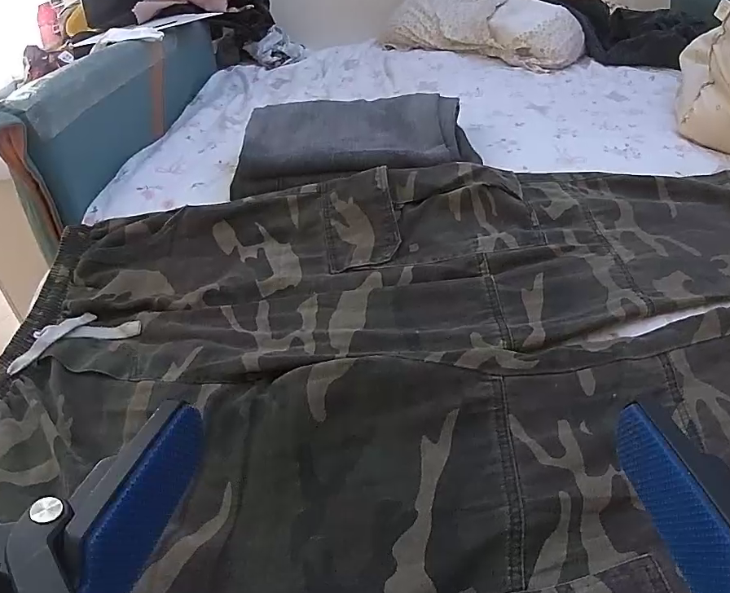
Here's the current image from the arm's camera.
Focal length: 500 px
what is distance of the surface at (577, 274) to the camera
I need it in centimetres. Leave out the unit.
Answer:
43.2
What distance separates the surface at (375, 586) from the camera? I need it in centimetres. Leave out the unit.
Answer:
24.5
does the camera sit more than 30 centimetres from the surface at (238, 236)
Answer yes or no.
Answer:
Yes
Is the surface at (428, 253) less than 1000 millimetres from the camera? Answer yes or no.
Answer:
Yes
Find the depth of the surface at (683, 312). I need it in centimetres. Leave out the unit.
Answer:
37.0
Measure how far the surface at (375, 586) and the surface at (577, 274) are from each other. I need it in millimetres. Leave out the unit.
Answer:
322
